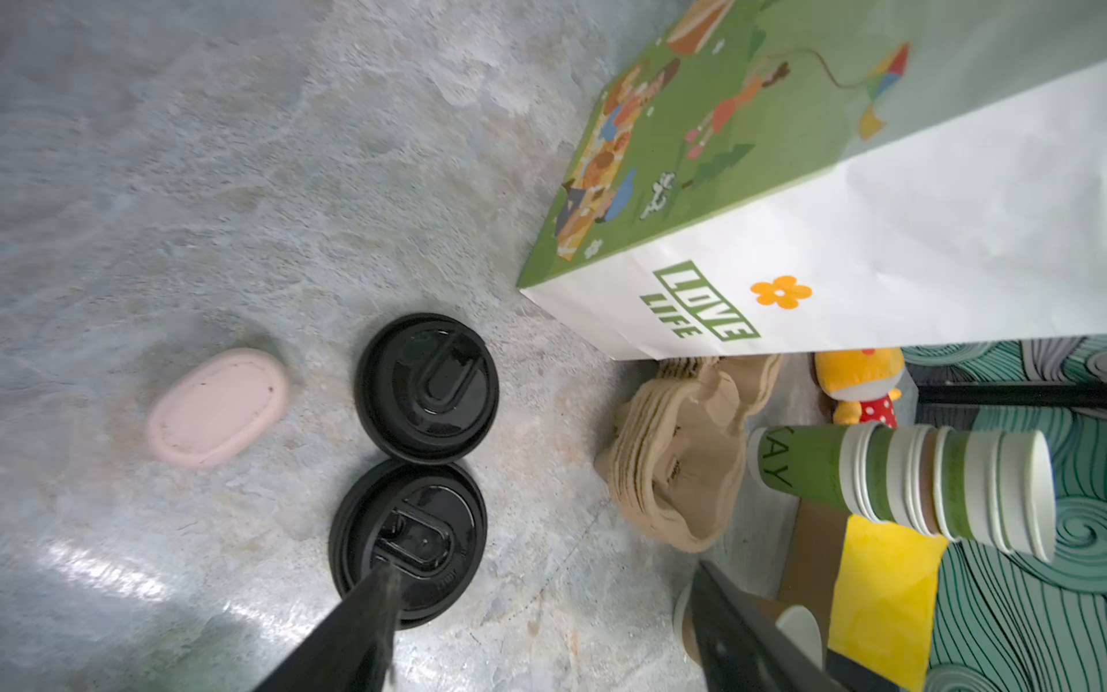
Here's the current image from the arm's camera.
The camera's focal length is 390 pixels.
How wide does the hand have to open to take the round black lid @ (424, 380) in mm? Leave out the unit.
83

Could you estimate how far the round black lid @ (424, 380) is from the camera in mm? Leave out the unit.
225

